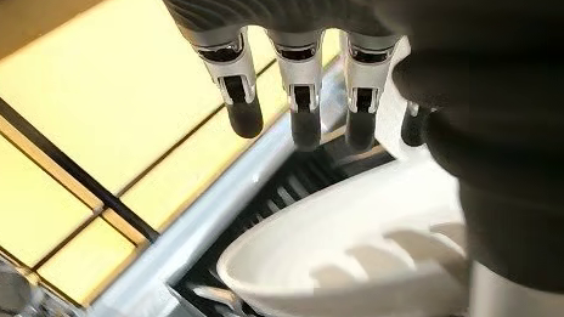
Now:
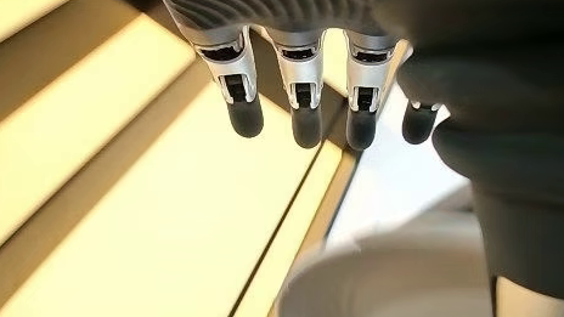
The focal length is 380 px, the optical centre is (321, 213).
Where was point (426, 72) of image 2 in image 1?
on the gripper
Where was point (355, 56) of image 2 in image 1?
on the gripper
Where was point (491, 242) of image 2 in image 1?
on the gripper
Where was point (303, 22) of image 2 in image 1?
on the gripper
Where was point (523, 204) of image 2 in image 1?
on the gripper
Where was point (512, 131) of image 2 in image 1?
on the gripper
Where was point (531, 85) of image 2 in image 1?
on the gripper
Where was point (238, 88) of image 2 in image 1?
on the gripper
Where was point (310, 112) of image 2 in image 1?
on the gripper
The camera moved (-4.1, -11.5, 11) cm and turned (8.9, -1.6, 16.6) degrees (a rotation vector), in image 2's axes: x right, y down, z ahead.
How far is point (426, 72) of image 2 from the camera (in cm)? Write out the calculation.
Same point in image 1: it moves with the camera, so can't triangulate
Estimated depth ≈ 5.9 cm
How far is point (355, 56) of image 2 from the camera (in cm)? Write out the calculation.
Same point in image 1: it moves with the camera, so can't triangulate
Estimated depth ≈ 14.7 cm
